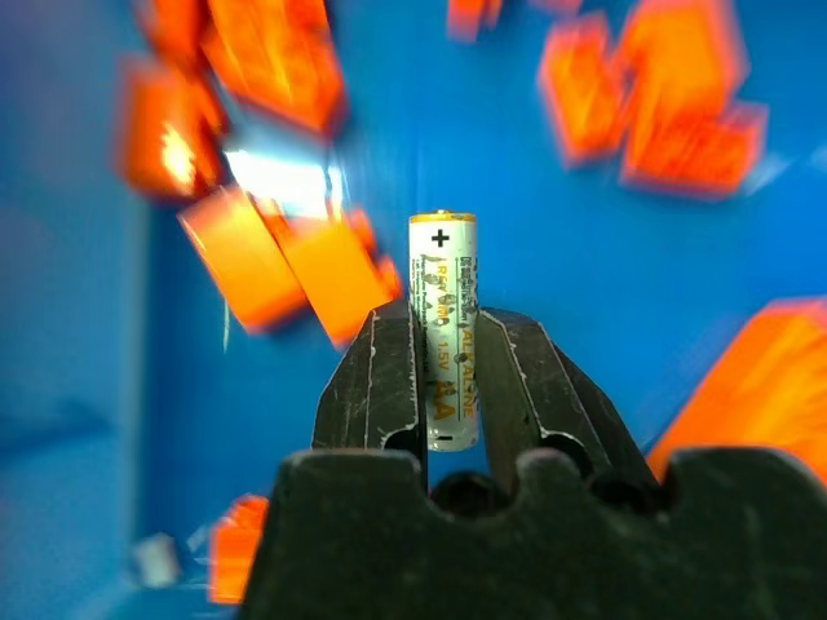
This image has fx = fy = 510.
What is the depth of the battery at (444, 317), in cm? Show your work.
True size: about 5.2 cm
Edge pixels: (442, 211), (448, 451)
Size in the image = sqrt((448 - 442)^2 + (451 - 211)^2) = 240 px
Distance = focal length * true size / size in the image = 510 * 5.2 / 240 = 11.1 cm
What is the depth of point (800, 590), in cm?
4.5
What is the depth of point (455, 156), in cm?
13.6
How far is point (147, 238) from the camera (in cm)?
13.3
